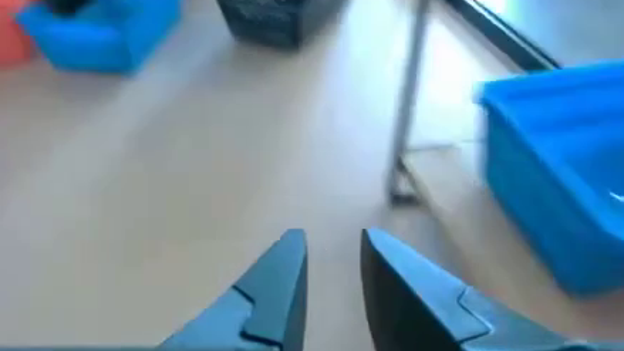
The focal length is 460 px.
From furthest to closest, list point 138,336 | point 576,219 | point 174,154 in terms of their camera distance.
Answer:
point 174,154
point 138,336
point 576,219

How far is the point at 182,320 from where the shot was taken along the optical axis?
0.279 meters

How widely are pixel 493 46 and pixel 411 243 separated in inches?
12.21

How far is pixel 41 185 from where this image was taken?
0.360m

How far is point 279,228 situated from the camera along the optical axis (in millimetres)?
332

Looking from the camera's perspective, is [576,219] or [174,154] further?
[174,154]

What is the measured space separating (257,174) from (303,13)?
0.222 metres

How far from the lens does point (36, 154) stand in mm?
387

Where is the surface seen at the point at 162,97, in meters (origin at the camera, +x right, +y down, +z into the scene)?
(-0.146, -0.076, 0.447)

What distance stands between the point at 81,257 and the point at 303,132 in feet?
0.668

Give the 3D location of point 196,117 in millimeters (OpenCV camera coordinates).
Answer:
(-107, -54, 425)

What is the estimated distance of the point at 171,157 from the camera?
1.266ft

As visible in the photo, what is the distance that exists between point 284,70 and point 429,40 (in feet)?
0.576

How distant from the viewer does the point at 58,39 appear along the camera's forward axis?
1.452 feet

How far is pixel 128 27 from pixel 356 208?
28.9 centimetres

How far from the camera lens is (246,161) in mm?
382

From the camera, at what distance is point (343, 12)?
1.924ft

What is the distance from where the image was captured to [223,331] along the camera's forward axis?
0.061 metres

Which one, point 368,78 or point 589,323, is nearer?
point 589,323

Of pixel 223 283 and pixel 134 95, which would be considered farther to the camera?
pixel 134 95

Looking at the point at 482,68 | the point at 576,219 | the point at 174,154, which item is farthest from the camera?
the point at 482,68

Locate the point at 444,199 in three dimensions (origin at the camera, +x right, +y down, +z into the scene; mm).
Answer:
(80, 15, 284)

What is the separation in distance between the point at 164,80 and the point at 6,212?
19.8cm
